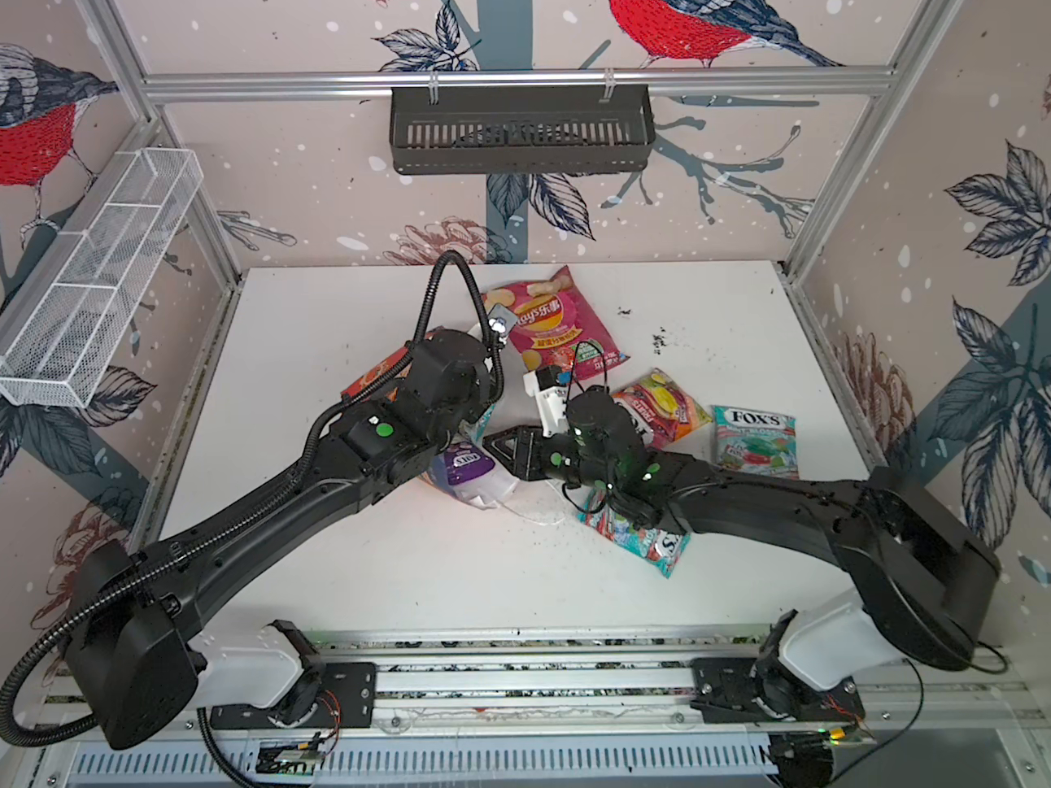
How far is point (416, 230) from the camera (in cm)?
121.2
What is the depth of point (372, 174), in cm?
110.1
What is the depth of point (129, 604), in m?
0.465
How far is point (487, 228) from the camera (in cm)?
121.3
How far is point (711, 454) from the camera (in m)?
0.962
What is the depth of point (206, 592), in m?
0.426
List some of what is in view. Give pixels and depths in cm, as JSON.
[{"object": "aluminium frame crossbar", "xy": [153, 89], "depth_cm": 94.2}]
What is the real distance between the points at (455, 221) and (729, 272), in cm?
57.1
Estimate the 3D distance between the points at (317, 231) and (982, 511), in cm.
117.5
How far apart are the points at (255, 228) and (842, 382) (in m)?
1.178
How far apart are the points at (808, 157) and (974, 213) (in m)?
0.329
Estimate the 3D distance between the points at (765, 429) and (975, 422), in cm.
26.6
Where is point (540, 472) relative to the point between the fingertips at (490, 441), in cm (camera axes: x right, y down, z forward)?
6.3, 2.2, -7.9
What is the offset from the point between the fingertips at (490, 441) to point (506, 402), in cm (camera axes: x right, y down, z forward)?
2.7, -4.1, 10.1
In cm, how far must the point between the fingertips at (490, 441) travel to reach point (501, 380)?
16.8
